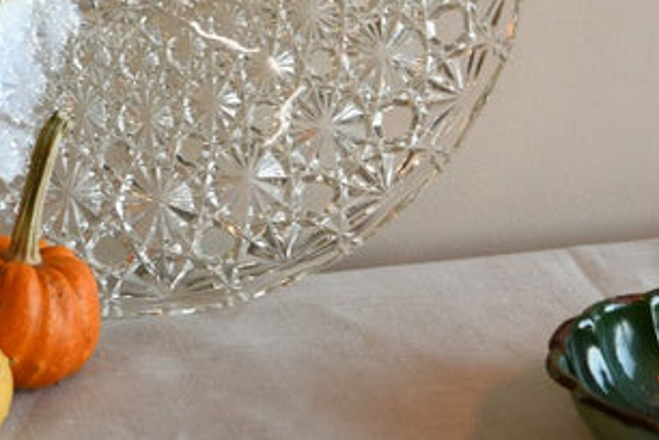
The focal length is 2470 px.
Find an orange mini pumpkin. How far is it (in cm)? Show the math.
Location: (29, 283)
Opposite edges: (35, 385), (44, 124)
Apparent size = sqrt((44 - 35)^2 + (385 - 124)^2) = 261 px
Actual size ≈ 11.3 cm
Distance = focal length * actual size / apparent size = 2470 * 11.3 / 261 = 106.9 cm
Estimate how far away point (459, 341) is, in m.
1.133
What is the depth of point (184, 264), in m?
1.152
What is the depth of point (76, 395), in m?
1.082
